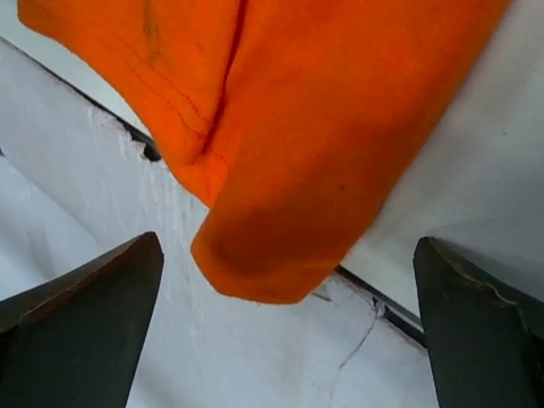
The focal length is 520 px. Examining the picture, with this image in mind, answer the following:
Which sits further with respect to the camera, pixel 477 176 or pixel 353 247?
pixel 353 247

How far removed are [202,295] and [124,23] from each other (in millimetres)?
129

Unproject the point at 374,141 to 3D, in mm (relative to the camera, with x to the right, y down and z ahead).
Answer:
(26, -16, 128)

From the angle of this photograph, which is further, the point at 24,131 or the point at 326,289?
the point at 24,131

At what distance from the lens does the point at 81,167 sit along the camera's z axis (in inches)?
11.27

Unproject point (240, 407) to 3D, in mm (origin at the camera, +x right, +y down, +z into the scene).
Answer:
(-17, 114, 293)

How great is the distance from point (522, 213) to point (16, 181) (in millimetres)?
384

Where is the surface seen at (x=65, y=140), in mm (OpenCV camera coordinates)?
(-110, -34, 283)

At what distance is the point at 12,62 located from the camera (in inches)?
11.23

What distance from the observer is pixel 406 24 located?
111mm

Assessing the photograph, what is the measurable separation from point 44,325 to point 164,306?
216mm

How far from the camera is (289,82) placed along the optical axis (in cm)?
14.4

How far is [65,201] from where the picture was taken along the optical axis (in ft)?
1.080

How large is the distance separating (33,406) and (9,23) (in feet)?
0.813

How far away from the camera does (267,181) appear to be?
14.6cm

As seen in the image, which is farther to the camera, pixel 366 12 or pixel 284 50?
pixel 284 50

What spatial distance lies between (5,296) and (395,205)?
60.3 centimetres

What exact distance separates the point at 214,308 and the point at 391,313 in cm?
10.9

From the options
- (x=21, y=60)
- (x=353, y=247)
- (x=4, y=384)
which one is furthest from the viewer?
(x=21, y=60)

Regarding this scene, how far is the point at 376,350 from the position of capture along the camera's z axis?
180mm

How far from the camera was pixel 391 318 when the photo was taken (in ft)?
0.559

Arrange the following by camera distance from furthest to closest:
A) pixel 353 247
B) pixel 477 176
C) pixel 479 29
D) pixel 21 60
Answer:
1. pixel 21 60
2. pixel 353 247
3. pixel 477 176
4. pixel 479 29

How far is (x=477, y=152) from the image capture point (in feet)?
0.402
